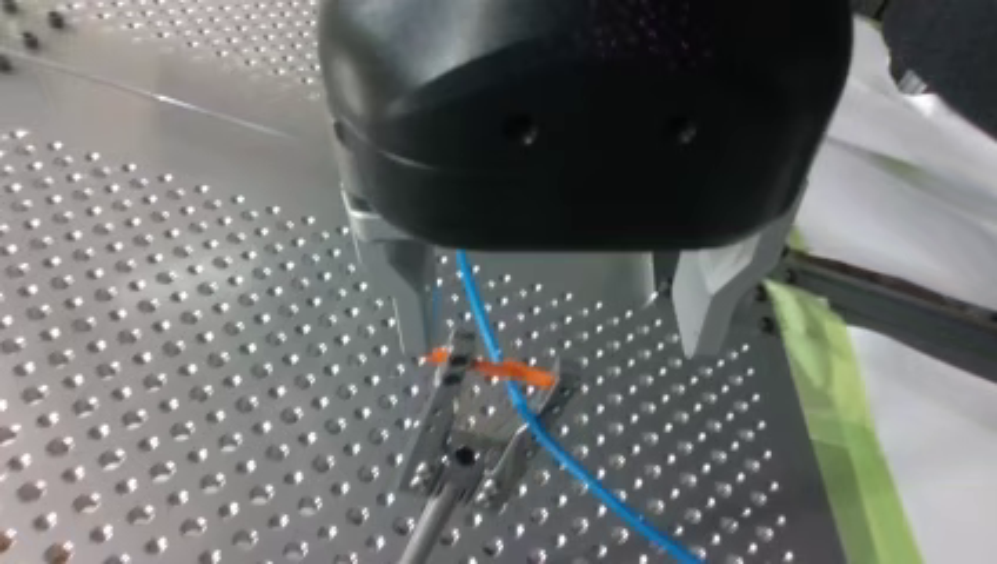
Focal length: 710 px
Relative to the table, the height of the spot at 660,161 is 245 millimeters.
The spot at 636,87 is 253 millimeters above the table.
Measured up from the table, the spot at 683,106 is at 253 millimeters.
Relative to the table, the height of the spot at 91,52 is 0 millimeters.
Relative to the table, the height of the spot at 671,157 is 246 millimeters.
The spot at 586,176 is 241 millimeters above the table.
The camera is 285 millimeters above the table.
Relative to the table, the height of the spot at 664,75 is 255 millimeters.
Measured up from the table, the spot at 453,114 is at 244 millimeters.
